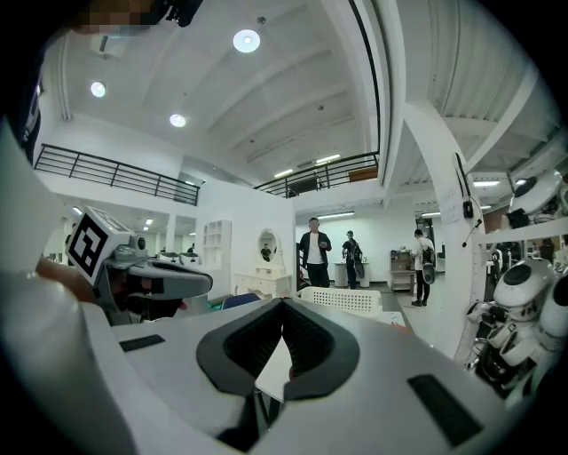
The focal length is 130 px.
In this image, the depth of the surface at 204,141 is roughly 487.6 cm.
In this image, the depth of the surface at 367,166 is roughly 316.7 cm.
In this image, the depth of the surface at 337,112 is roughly 389.4 cm.
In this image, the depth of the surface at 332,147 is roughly 568.1 cm.
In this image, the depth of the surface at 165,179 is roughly 374.9 cm.
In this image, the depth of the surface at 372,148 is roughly 429.4 cm.
